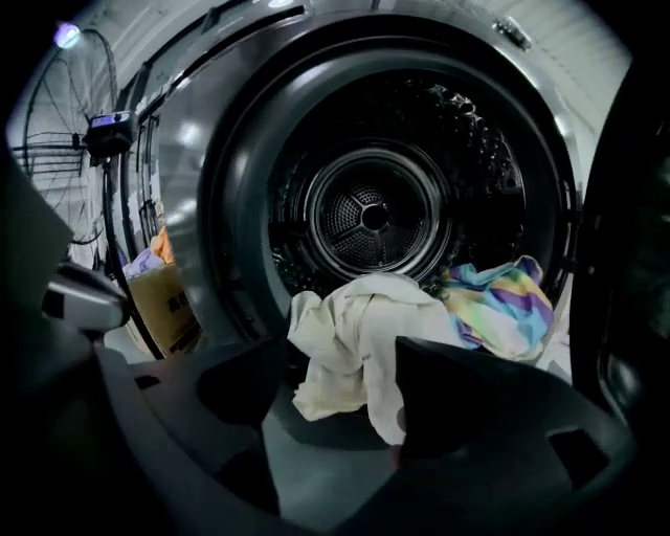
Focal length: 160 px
- Between the surface at (258, 287) and the surface at (392, 149), which is nearer the lens?
- The surface at (258, 287).
- Is the drum at (362, 214) nearer the camera than the surface at (254, 241), or is it the reverse?
- The surface at (254, 241).
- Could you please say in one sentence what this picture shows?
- A wrist or gripper camera looks into the open round drum of a laundry machine, with a white cloth and a multicoloured cloth at its opening.
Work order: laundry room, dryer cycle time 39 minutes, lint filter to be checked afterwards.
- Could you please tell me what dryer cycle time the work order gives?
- 39 minutes
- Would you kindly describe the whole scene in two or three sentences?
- The view is through a fisheye lens, with dark gripper jaws in the foreground facing the open drum of a front-loading laundry machine. A white cloth and a colourful striped cloth lie at the lower edge of the opening. On the left there is a wire-like round frame with a small dark device near it, and a brown box with orange and lavender items around it.
- Give me the depth of the surface at (214, 248). Give it in centimetres. Round it.
- 13 centimeters.
- How do the surface at (356, 154) and the surface at (244, 161) compare, which is closer to the camera?
- The surface at (244, 161).
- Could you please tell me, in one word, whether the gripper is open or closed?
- Open
